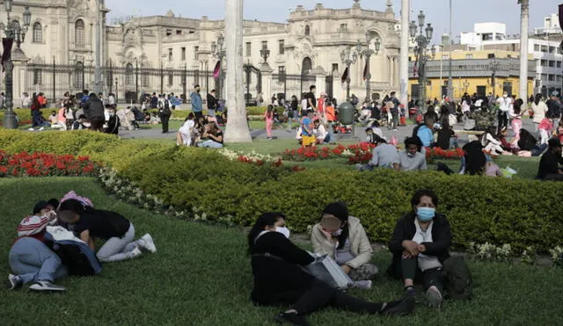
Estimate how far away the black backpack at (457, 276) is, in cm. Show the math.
Endpoints: (454, 254), (461, 299)
True size ≈ 37.5 cm
Size in pixels = √((461 - 454)² + (299 - 254)²) = 46 px
Focal length ≈ 800 px
Distance = focal length · true size / size in pixels = 800 · 37.5 / 46 = 652.2 cm
